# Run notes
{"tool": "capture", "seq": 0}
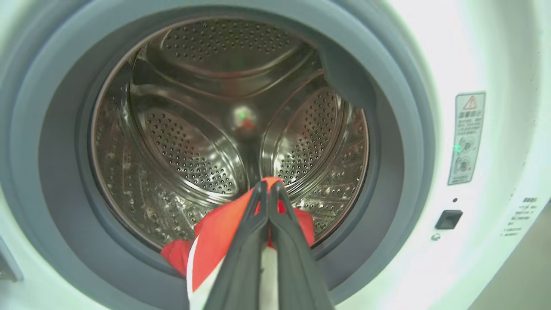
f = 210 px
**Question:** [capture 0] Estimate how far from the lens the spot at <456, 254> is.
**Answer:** 21.4 cm

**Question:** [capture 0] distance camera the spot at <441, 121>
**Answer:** 15.1 cm

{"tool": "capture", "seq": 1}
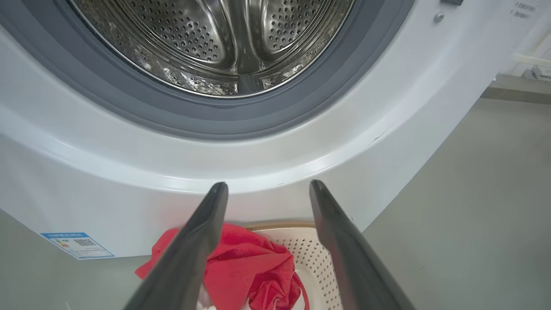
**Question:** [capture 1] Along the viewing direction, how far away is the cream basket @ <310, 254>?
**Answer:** 42.8 cm

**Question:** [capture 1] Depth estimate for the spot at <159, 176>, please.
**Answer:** 27.5 cm

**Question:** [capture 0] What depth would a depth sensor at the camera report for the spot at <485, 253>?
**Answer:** 20.7 cm

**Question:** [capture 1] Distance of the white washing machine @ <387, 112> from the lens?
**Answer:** 26.3 cm

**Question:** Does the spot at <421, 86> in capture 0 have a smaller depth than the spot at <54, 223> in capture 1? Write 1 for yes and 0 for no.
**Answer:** 1

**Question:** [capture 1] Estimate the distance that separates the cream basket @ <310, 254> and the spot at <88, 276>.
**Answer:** 42.4 cm

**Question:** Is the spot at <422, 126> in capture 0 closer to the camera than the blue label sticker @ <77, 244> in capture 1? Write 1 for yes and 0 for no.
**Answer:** 1

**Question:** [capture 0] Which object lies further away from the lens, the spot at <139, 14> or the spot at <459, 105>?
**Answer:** the spot at <459, 105>

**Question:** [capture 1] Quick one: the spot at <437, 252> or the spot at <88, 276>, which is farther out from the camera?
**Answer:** the spot at <437, 252>

